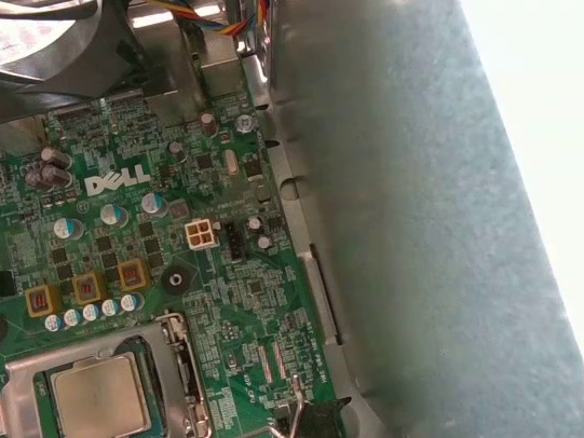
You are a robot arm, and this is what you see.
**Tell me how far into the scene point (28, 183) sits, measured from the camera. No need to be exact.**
Somewhere near 16 cm.

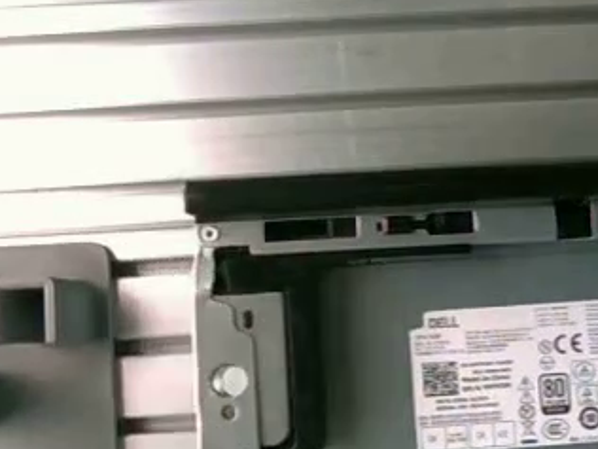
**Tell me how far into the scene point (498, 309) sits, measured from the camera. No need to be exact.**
Somewhere near 22 cm.

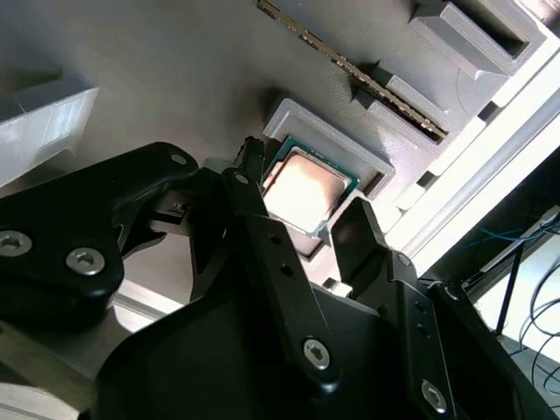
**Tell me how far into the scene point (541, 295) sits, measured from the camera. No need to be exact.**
Somewhere near 115 cm.

